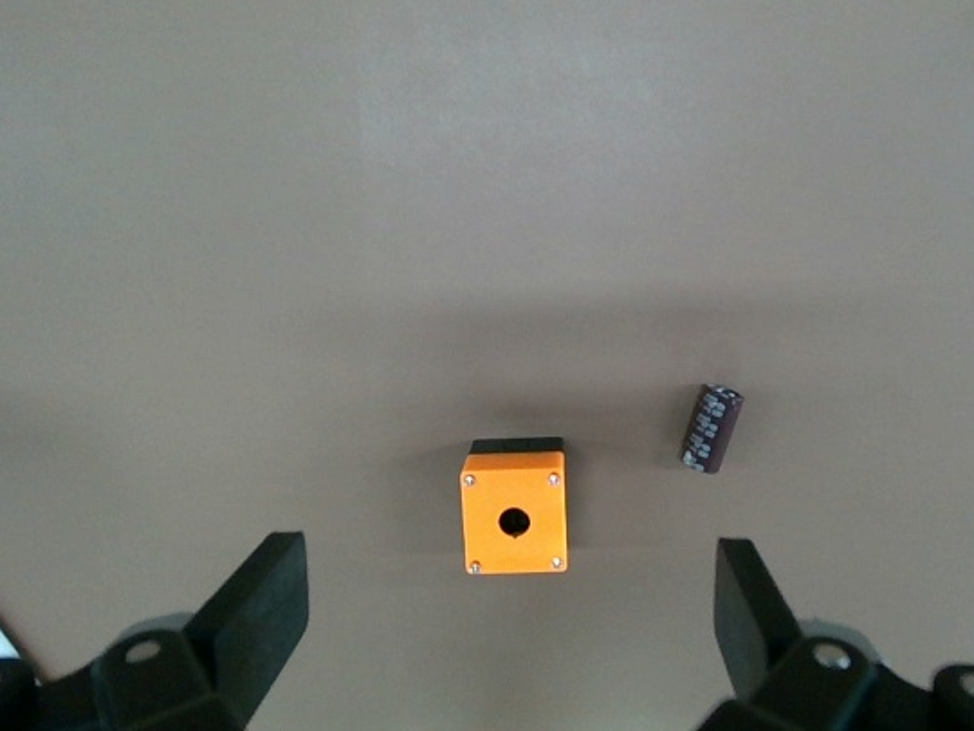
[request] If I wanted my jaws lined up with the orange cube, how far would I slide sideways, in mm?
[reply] Left: 25 millimetres
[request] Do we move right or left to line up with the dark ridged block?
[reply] Right
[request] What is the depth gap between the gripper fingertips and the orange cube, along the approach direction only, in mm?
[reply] ~318 millimetres
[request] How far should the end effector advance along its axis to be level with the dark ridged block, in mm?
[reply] ~340 millimetres
